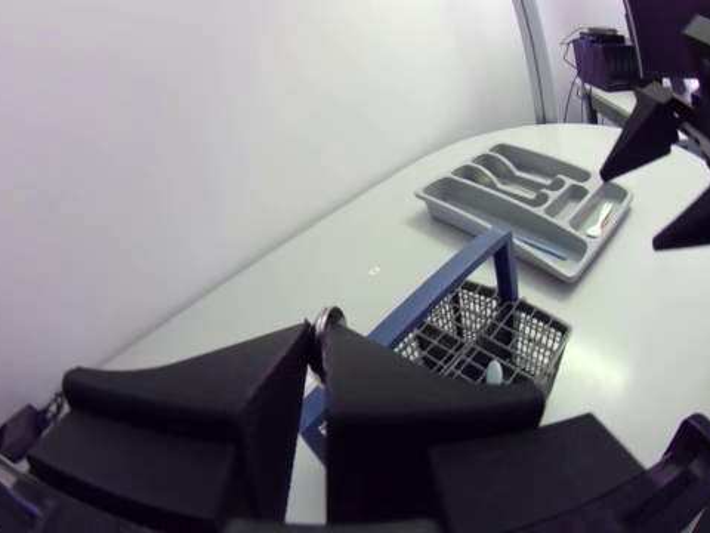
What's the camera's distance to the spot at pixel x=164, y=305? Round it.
~0.67 m
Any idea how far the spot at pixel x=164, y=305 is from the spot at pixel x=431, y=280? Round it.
~0.67 m
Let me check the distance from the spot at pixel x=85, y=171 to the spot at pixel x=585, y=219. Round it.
~0.92 m
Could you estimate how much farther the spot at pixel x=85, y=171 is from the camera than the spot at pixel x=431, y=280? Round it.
~0.26 m
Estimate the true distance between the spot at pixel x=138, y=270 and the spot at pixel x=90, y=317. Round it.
~0.17 m
